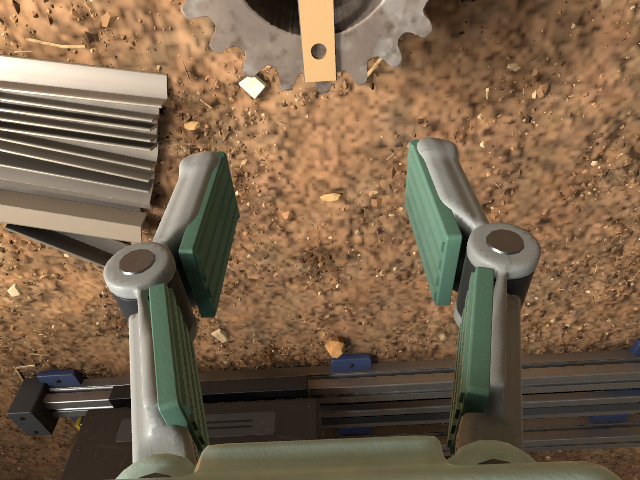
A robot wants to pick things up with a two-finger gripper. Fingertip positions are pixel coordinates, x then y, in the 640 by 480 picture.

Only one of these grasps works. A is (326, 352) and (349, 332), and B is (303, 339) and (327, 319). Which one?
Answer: A

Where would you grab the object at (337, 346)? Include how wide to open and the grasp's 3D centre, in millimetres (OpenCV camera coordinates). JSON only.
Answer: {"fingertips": [[318, 342], [351, 341]], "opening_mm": 48, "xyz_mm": [22, 147, 671]}

